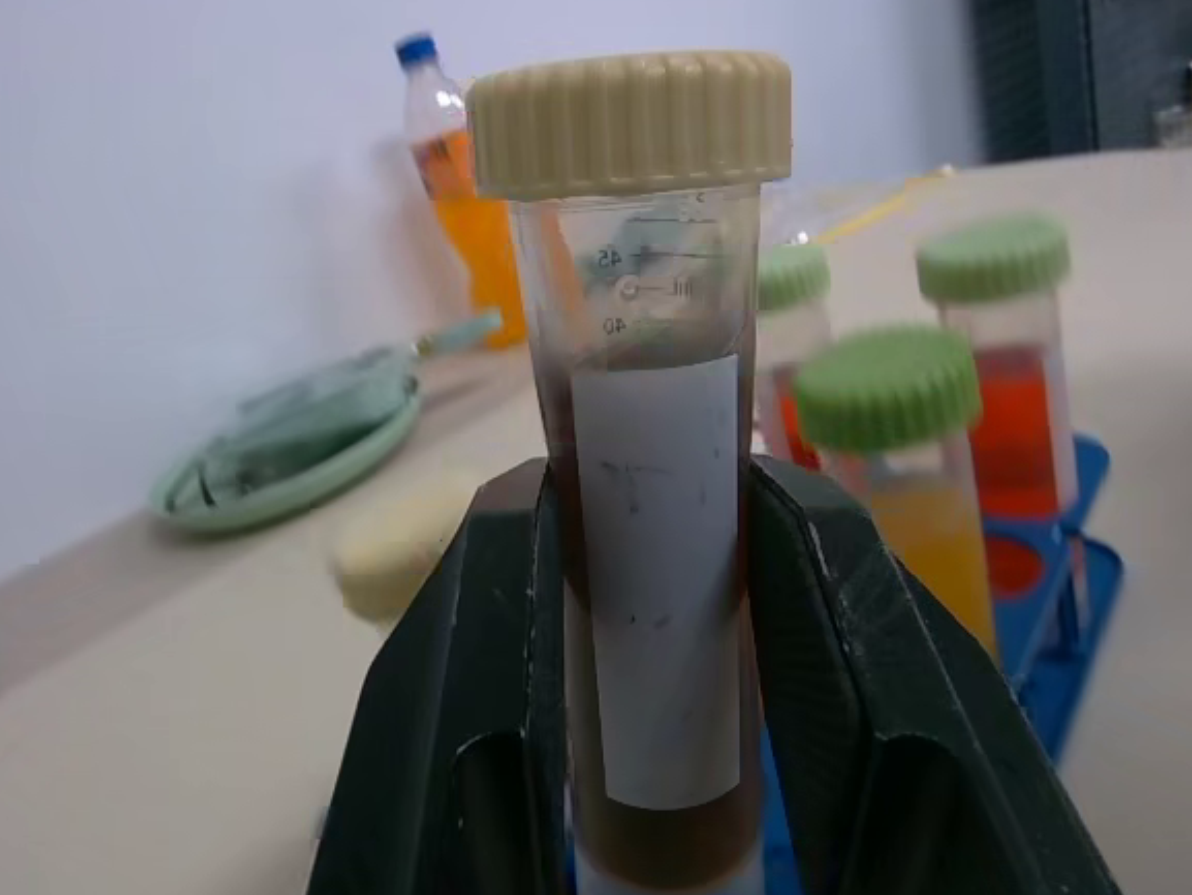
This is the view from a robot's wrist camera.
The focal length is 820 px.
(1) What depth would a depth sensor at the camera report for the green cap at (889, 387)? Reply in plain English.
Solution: Its depth is about 14.4 centimetres.
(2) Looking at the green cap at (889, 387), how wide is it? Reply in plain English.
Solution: It's about 3.1 centimetres across.
